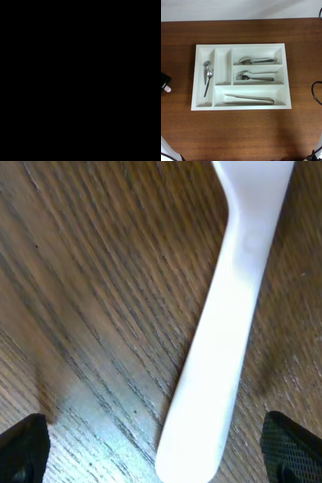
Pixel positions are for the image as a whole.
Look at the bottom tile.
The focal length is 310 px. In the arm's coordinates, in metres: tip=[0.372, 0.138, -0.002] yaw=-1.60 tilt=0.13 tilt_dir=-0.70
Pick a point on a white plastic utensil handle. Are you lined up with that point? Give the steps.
White plastic utensil handle: pixel (232, 320)
Spot straight below the gripper: (153, 412)
Error right in the picture ≈ 0.023 m
Error up in the picture ≈ 0.033 m
Picture right, in the arm's axes = (cos(yaw), sin(yaw)) = (cos(-1.60), sin(-1.60)) = (-0.029, -1.000)
Picture up, in the arm's axes = (-sin(yaw), cos(yaw)) = (1.000, -0.029)
Move = error right × picture right + error up × picture up = 0.023 × (-0.029, -1.000) + 0.033 × (1.000, -0.029) = (0.032, -0.024) m
New position = tip + move = (0.372, 0.138) + (0.032, -0.024) = (0.404, 0.114) m
Distance to move = √(0.032² + (-0.024)²) = 0.040 m
Lined up (within 0.02 m)? 0.040 ≥ 0.02, so no
